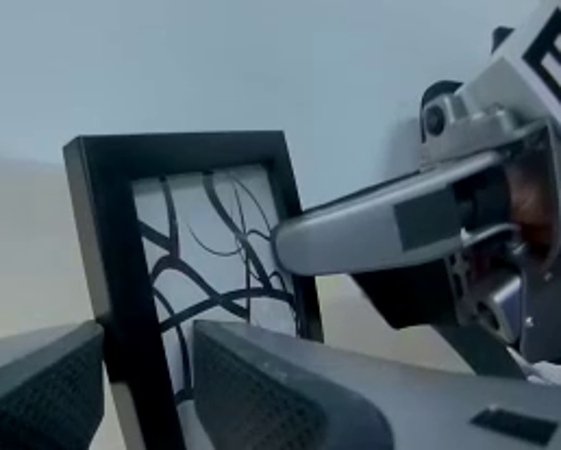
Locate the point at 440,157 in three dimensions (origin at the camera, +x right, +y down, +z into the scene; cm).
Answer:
(9.9, -3.8, 20.8)

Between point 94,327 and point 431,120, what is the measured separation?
0.216 meters

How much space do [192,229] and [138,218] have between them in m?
0.023

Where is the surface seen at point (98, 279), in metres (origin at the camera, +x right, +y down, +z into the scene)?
(-0.054, 0.019, 0.090)

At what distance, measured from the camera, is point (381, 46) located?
2.159ft

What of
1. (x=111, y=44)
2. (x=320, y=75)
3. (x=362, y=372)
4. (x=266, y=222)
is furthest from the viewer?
(x=320, y=75)

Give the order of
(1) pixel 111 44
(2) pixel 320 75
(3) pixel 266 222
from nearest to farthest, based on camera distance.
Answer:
(3) pixel 266 222, (1) pixel 111 44, (2) pixel 320 75

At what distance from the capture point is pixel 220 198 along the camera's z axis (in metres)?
0.127

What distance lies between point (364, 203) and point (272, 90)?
0.539 metres

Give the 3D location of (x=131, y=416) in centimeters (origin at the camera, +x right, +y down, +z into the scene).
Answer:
(-4.4, 6.6, 9.7)

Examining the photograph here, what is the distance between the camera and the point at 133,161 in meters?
0.096

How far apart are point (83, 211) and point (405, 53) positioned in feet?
2.511

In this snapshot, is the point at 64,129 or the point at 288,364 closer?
the point at 288,364

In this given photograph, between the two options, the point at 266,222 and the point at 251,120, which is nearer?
the point at 266,222

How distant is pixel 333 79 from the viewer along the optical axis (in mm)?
654

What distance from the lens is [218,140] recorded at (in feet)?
0.408

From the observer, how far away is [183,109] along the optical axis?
23.28 inches

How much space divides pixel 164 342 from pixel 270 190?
78 mm

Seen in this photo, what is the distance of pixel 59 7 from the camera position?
44.1 cm

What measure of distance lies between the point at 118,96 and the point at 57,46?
165 mm

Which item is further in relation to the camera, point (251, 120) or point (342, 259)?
point (251, 120)

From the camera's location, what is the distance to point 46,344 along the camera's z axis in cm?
7.2

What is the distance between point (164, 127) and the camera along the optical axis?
592 millimetres
